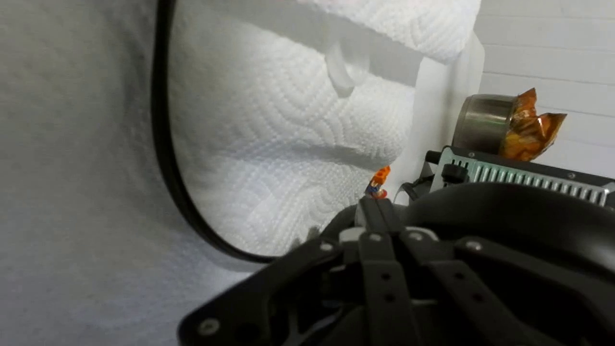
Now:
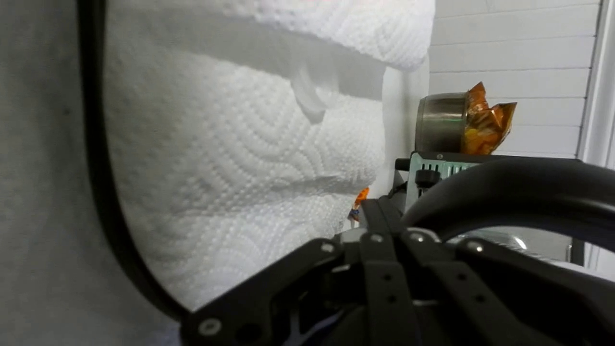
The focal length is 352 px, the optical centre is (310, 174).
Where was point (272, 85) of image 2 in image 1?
[306, 58]
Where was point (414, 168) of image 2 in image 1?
[443, 162]
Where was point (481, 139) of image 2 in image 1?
[521, 146]
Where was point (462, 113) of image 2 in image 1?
[507, 117]
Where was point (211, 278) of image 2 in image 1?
[232, 210]
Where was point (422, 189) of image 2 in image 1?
[447, 183]
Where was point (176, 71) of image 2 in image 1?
[226, 35]
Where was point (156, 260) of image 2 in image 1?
[191, 184]
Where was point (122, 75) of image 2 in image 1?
[185, 32]
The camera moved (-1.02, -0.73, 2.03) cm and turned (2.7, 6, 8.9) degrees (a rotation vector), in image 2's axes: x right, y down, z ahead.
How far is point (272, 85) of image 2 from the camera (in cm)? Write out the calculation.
In image 1: (306, 58)
Lens distortion: small
Corrected for the turn = (306, 58) rotated by (-2.7, -6, -8.9) degrees = (253, 80)
Shift in x = 253 - 272 = -19 px
Pixels from centre = 253 - 310 = -57 px
Depth = (focal length · move right - pixels from centre · move ahead) / shift = (352 · (-1.02) - (-57) · 2.03) / (-19) = (-359.04 - (-115.71)) / (-19) = -243.33 / (-19) = 12.8 cm
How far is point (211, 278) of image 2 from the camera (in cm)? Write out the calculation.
In image 1: (232, 210)
Lens distortion: small
Corrected for the turn = (232, 210) rotated by (-2.7, -6, -8.9) degrees = (200, 243)
Shift in y = 243 - 278 = -35 px
Pixels from centre = 243 - 174 = 69 px
Depth = (focal length · move down - pixels from centre · move ahead) / shift = (352 · (-0.73) - 69 · 2.03) / (-35) = (-256.96 - 140.07) / (-35) = -397.03 / (-35) = 11.3 cm
